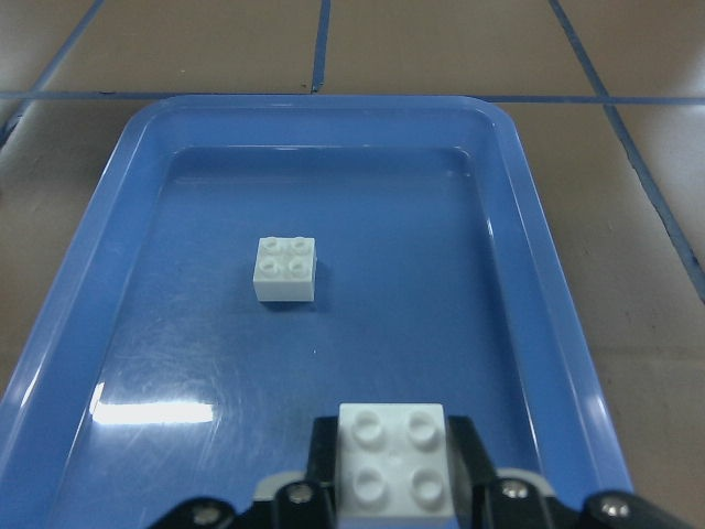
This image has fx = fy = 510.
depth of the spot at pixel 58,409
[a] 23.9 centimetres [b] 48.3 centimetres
a
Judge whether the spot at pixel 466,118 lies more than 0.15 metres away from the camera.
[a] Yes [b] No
a
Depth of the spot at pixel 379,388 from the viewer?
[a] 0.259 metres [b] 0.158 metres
a
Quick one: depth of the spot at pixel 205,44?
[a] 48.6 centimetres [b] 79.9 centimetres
a
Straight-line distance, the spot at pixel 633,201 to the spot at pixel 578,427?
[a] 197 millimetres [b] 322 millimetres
a
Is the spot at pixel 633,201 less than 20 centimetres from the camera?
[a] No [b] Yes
a
